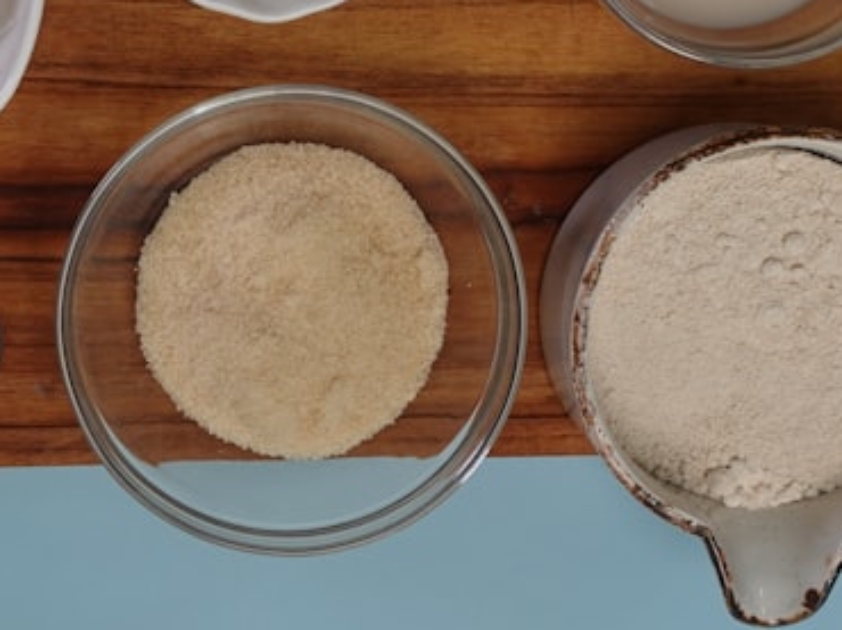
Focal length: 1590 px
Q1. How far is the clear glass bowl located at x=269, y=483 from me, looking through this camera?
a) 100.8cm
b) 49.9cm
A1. b

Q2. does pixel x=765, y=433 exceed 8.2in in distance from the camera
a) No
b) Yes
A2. b

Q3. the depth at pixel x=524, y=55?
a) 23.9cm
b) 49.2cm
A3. b

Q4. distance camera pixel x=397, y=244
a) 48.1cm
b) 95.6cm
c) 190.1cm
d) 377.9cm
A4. a

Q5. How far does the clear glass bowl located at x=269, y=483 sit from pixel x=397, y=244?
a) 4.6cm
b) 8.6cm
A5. b

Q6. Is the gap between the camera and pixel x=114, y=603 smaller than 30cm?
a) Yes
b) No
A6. b

